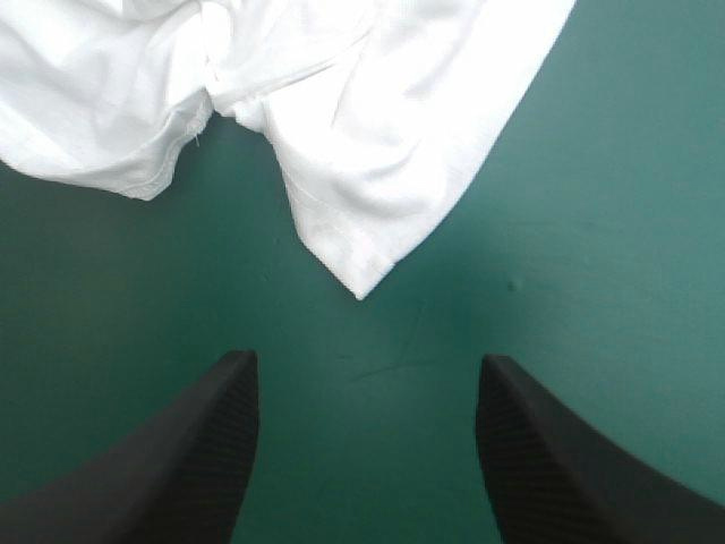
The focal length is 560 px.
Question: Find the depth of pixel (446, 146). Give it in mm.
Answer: About 218 mm

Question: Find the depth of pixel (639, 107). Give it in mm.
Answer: About 211 mm

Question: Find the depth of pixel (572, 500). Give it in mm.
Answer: About 73 mm

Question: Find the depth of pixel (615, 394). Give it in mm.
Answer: About 215 mm

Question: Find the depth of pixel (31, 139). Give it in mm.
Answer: About 246 mm

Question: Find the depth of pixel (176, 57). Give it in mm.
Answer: About 231 mm

